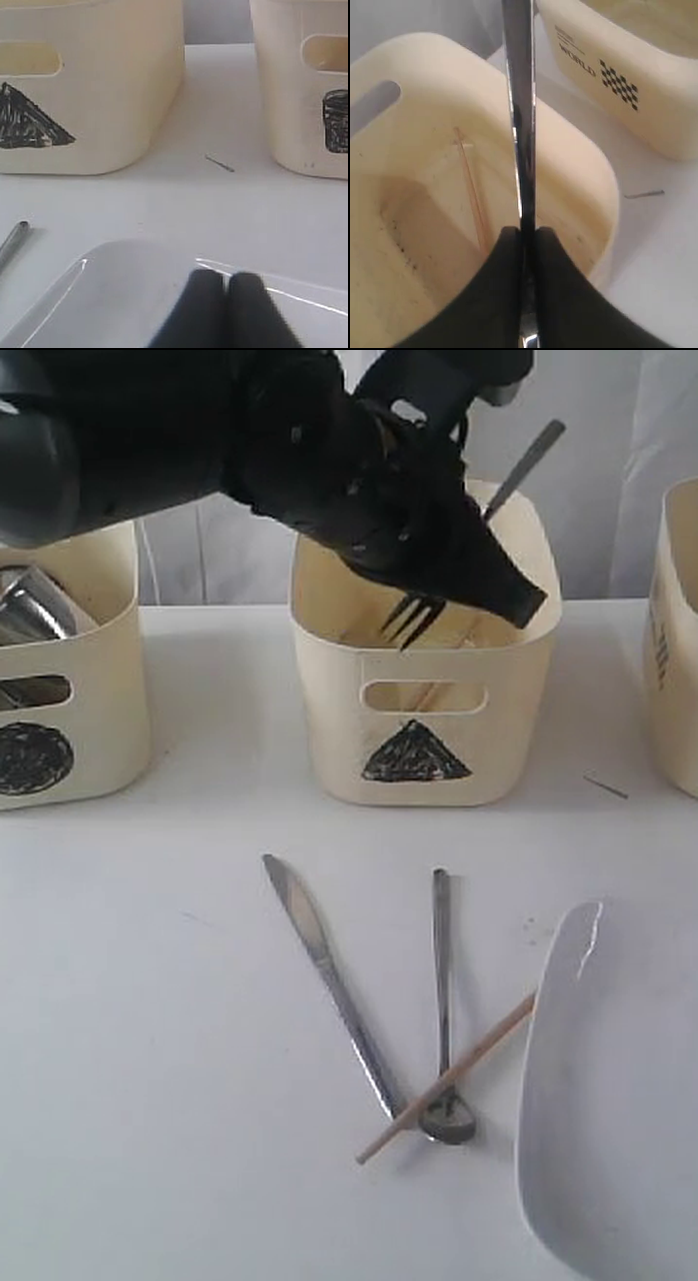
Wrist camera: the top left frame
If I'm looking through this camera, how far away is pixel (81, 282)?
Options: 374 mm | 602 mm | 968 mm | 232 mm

374 mm

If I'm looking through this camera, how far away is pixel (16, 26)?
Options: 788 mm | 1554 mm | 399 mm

399 mm

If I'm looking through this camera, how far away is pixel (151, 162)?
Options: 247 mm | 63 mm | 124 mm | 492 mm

492 mm

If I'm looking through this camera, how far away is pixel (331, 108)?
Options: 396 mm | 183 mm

396 mm

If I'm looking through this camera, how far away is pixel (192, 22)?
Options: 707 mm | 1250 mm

707 mm

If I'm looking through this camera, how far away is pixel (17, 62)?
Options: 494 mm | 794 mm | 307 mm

494 mm

